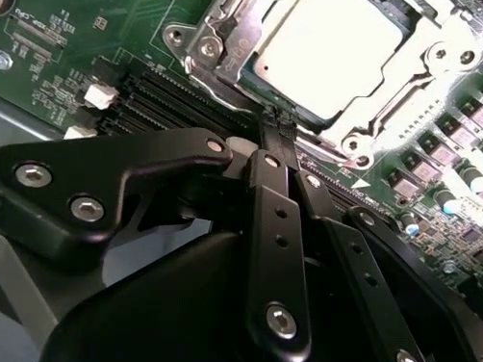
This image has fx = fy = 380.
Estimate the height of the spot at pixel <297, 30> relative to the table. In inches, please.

The spot at pixel <297, 30> is 0.0 inches above the table.

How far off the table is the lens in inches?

The camera is 5.4 inches above the table.

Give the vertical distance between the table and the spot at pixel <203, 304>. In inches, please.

The spot at pixel <203, 304> is 3.6 inches above the table.

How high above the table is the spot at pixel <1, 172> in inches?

The spot at pixel <1, 172> is 3.1 inches above the table.

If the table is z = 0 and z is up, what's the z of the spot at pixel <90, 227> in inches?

The spot at pixel <90, 227> is 3.4 inches above the table.

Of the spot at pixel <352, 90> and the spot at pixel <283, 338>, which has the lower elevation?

Of the spot at pixel <352, 90> and the spot at pixel <283, 338>, the spot at pixel <352, 90> is lower.

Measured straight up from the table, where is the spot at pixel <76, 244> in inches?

Relative to the table, the height of the spot at pixel <76, 244> is 3.5 inches.

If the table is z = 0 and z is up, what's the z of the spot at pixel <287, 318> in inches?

Relative to the table, the height of the spot at pixel <287, 318> is 3.7 inches.

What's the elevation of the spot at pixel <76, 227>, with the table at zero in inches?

Measured up from the table, the spot at pixel <76, 227> is at 3.4 inches.

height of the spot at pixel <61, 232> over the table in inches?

The spot at pixel <61, 232> is 3.5 inches above the table.

